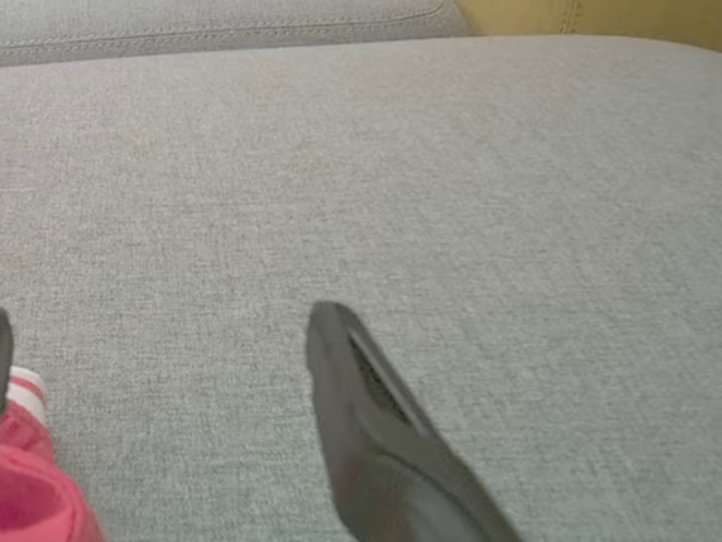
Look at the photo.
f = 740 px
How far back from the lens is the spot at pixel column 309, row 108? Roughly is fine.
35 centimetres
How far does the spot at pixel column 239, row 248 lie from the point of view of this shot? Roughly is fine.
25 centimetres
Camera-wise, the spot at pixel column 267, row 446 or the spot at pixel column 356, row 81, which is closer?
the spot at pixel column 267, row 446
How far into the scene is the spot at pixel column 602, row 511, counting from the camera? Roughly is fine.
19 centimetres
